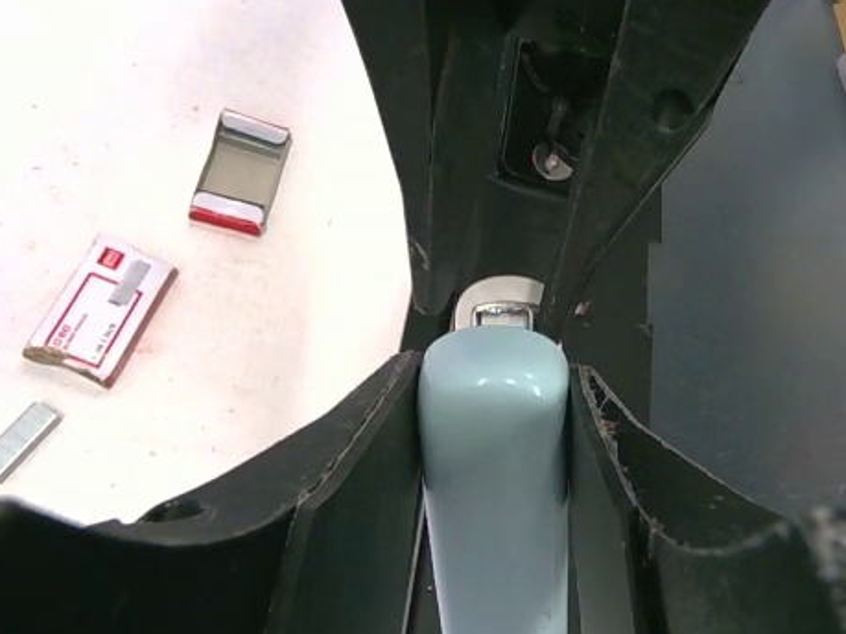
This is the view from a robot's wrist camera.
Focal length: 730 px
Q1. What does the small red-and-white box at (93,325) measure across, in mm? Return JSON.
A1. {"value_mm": 40}

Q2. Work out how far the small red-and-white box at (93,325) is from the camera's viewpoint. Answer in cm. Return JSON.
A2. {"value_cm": 34.5}

